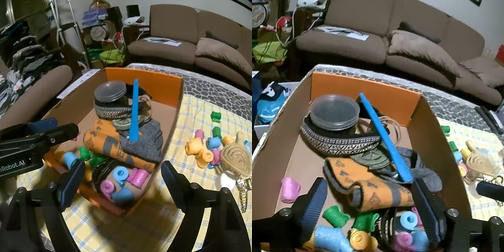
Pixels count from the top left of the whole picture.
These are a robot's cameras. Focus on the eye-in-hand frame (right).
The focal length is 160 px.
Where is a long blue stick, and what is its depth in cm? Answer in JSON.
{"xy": [385, 138], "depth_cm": 25.4}
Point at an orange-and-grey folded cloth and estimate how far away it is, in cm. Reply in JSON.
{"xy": [370, 187], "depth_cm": 17.0}
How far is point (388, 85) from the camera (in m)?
0.309
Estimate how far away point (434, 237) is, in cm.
7.0
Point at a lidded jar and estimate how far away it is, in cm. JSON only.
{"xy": [334, 112], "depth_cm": 24.9}
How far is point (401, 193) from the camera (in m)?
0.186
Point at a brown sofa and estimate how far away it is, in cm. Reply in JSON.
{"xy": [418, 14], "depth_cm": 115.6}
